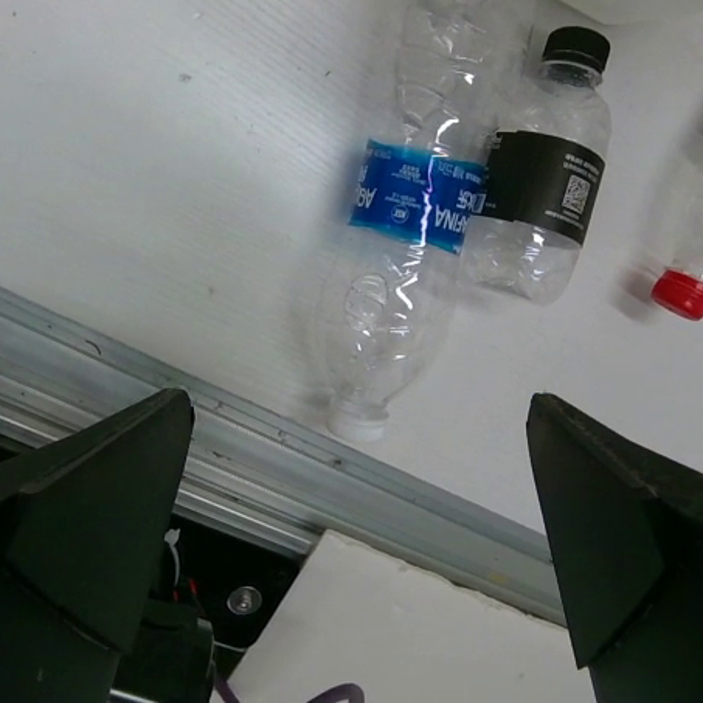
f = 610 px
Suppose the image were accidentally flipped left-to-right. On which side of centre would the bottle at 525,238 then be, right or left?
Left.

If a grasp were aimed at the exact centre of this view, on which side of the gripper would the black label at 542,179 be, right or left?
Right.

